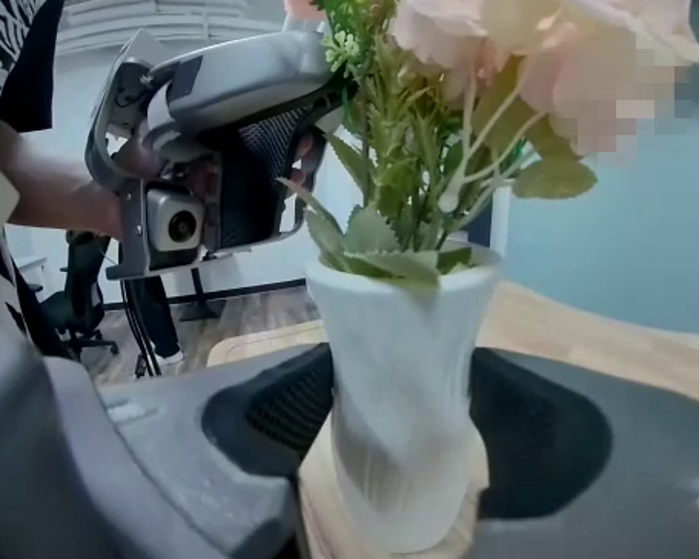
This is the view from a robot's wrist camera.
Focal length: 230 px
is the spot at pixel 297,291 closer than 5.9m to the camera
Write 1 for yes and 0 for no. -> 1
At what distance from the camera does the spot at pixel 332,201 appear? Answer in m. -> ~2.19m
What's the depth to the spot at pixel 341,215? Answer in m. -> ~2.00m
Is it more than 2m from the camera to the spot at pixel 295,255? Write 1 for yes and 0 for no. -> 1
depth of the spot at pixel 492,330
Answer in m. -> ~0.44m
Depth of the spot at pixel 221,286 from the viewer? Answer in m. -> ~2.69m
